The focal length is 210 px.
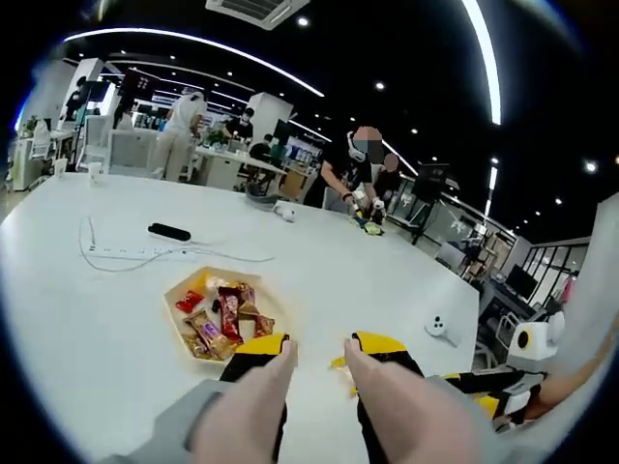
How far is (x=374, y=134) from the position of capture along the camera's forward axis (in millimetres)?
1393

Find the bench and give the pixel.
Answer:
(88, 319)

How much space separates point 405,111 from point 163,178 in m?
4.09

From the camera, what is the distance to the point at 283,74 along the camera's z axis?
2.92 meters

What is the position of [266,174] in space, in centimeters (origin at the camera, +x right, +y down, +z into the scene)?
(-104.0, -133.1, 406.3)

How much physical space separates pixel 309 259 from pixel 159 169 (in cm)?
165.2

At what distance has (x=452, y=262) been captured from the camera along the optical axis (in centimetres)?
416.9

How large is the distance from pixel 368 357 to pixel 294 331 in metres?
0.28

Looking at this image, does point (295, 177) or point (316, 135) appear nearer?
point (295, 177)

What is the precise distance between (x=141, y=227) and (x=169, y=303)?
0.949 feet

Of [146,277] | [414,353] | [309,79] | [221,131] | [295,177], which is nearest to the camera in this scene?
[146,277]

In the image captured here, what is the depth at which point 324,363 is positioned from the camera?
279 mm

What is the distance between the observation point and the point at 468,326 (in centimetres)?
57.0

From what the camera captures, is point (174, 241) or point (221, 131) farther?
point (221, 131)

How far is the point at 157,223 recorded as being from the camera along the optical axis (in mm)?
395

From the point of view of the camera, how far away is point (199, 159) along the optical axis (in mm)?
2626

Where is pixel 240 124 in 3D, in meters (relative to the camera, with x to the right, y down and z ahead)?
(-1.436, -2.157, 3.259)

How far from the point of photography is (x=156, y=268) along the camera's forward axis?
296mm
